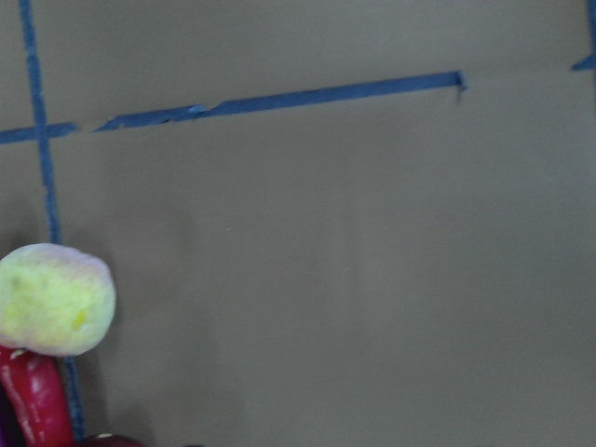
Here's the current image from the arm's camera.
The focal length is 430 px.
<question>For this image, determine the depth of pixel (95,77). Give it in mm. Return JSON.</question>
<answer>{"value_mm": 321}</answer>
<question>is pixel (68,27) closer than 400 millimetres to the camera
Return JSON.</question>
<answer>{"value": true}</answer>
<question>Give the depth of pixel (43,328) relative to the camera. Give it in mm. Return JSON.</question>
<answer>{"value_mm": 261}</answer>
